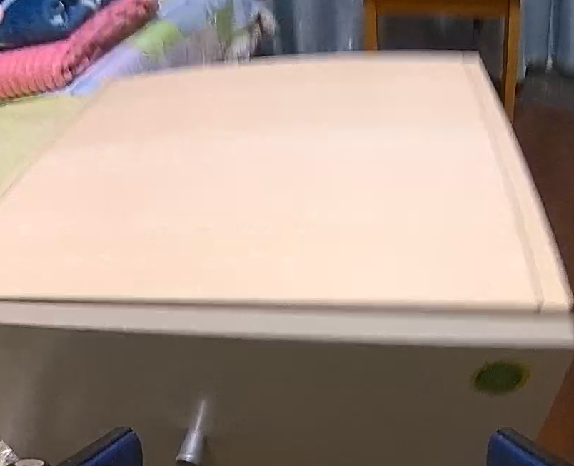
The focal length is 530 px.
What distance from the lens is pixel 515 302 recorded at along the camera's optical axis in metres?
0.228

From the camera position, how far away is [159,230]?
307mm

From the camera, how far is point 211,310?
0.834ft

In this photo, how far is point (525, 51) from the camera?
152.6cm

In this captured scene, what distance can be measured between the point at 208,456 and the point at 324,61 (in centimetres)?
37.3

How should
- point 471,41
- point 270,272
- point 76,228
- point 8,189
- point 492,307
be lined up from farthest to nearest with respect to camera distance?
point 471,41 > point 8,189 > point 76,228 > point 270,272 > point 492,307

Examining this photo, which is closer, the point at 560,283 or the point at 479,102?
the point at 560,283

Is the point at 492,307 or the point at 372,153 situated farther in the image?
the point at 372,153

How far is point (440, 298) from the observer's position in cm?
23.6

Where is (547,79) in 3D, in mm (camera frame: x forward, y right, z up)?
(1591, 864, 545)

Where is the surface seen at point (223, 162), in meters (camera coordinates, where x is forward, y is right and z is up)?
(0.360, -0.043, 0.049)

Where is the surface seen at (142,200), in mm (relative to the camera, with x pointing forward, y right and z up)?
(338, -94, 23)

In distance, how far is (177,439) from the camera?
30.7 centimetres

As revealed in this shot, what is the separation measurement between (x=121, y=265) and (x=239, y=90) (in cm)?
23.5

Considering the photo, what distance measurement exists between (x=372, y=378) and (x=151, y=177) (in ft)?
0.688

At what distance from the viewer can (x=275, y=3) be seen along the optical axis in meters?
1.572

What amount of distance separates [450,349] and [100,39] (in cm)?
88.4

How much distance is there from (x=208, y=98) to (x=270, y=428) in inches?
11.70

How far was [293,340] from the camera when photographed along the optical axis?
0.773 ft

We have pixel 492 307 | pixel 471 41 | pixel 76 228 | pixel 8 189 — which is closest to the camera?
pixel 492 307

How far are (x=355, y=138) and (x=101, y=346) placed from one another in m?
0.216

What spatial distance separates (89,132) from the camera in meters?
0.446

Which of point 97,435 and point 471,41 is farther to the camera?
point 471,41
